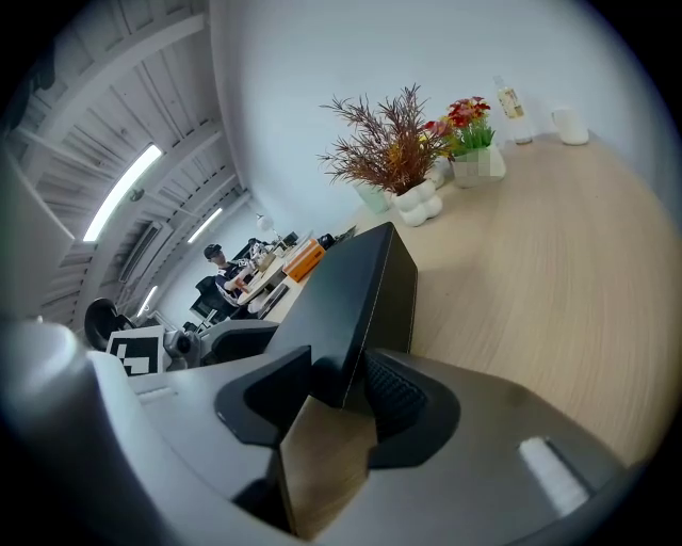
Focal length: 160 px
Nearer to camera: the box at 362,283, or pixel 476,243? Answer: The box at 362,283
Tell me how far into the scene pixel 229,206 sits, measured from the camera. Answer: Approx. 325.8cm
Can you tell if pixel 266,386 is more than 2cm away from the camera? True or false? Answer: True
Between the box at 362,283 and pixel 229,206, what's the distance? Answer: Approx. 443.4cm
